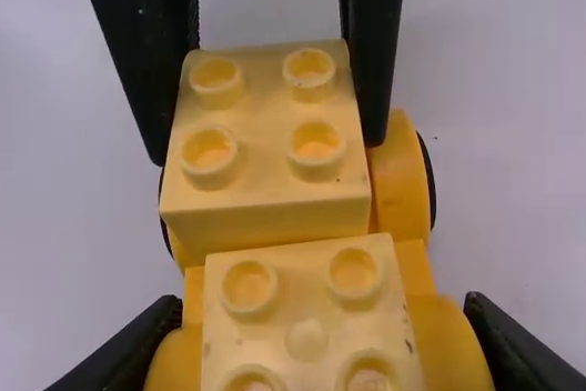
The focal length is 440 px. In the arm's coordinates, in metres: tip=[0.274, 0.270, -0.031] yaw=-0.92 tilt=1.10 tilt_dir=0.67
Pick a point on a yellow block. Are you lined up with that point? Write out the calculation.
Yellow block: at (266, 169)
Spot straight below the gripper: (321, 320)
Gap right in the picture ≈ -0.007 m
Gap up in the picture ≈ 0.010 m
Picture right, in the arm's axes = (cos(yaw), sin(yaw)) = (cos(-0.92), sin(-0.92)) = (0.606, -0.796)
Picture up, in the arm's axes = (-sin(yaw), cos(yaw)) = (0.796, 0.606)
Move = gap right * picture right + gap up * picture up = -0.007 * (0.606, -0.796) + 0.010 * (0.796, 0.606) = (0.004, 0.012) m
Goal = tip + move = (0.274, 0.270) + (0.004, 0.012) = (0.278, 0.282) m
Distance to move = sqrt(0.004^2 + 0.012^2) = 0.013 m
Lined up (within 0.02 m)? 0.013 < 0.02, so yes
